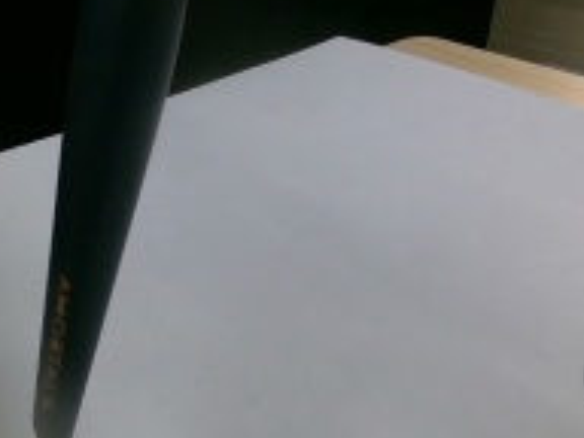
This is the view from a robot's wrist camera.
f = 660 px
What's the camera's distance to pixel 549,241 (mm)?
Answer:
Around 331 mm.
Which object lies further away from the lens, the handle near 98,220 or pixel 162,153?
Answer:
Pixel 162,153.
How far is pixel 476,7 from where the picture was taken (mm)?
Answer:
Around 1354 mm.
How far away from the viewer does pixel 479,132 sit (mm)?
Answer:
Around 426 mm.
